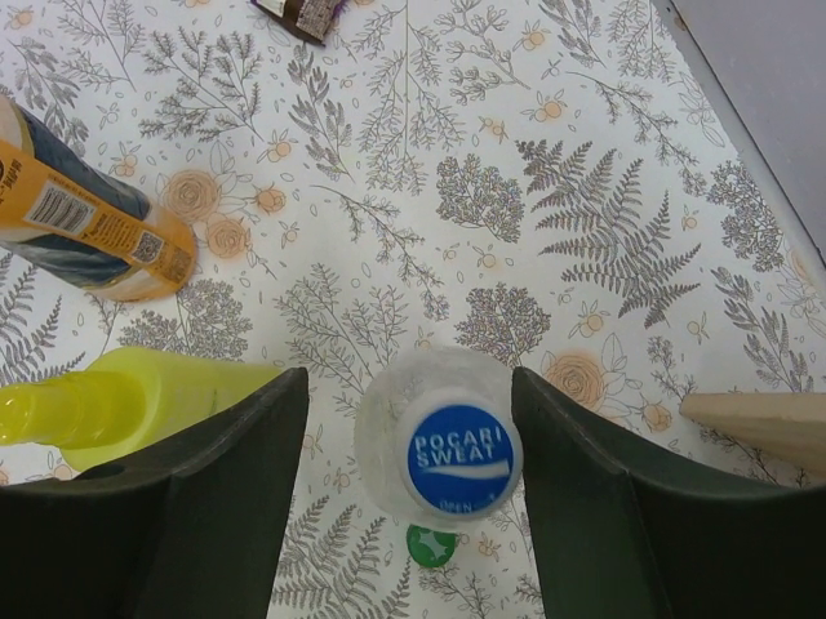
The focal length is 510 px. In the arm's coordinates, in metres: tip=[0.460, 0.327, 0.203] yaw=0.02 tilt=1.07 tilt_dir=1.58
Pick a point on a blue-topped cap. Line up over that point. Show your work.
Blue-topped cap: at (460, 445)
Going straight down, the gripper lands at: (407, 401)
Error right in the image ≈ 0.012 m
Error up in the image ≈ -0.017 m
Image right, in the arm's axes = (cos(yaw), sin(yaw)) = (cos(0.02), sin(0.02)) = (1.000, 0.020)
Image up, in the arm's axes = (-sin(yaw), cos(yaw)) = (-0.020, 1.000)
Move = error right · image right + error up · image up = 0.012 · (1.000, 0.020) + (-0.017) · (-0.020, 1.000) = (0.012, -0.017) m
New position = tip + move = (0.460, 0.327) + (0.012, -0.017) = (0.472, 0.310) m
Length of the move = √(0.012² + (-0.017)²) = 0.021 m
Lined up before moving (within 0.02 m)? 0.021 ≥ 0.02, so no
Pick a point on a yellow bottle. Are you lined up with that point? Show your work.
Yellow bottle: at (136, 396)
Going straight down, the gripper lands at: (407, 401)
Error right in the image ≈ -0.085 m
Error up in the image ≈ -0.005 m
Image right, in the arm's axes = (cos(yaw), sin(yaw)) = (cos(0.02), sin(0.02)) = (1.000, 0.020)
Image up, in the arm's axes = (-sin(yaw), cos(yaw)) = (-0.020, 1.000)
Move = error right · image right + error up · image up = -0.085 · (1.000, 0.020) + (-0.005) · (-0.020, 1.000) = (-0.085, -0.007) m
New position = tip + move = (0.460, 0.327) + (-0.085, -0.007) = (0.375, 0.320) m
Length of the move = √((-0.085)² + (-0.007)²) = 0.085 m
Lined up (within 0.02 m)? 0.085 ≥ 0.02, so no
